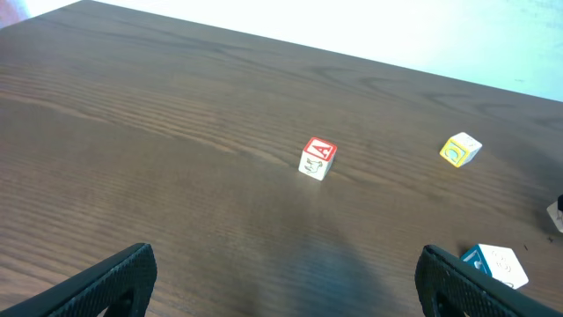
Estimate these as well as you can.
In a horizontally flipped copy of this photo, which side of the cube at 493,260 would the red-edged block at 318,155 be on: right or left?
A) left
B) right

B) right

Suppose a coordinate system puts the red-edged block at 318,155 at a lower x than the cube at 493,260. Toward which image side, left or right, does x increase?
A) left
B) right

B) right

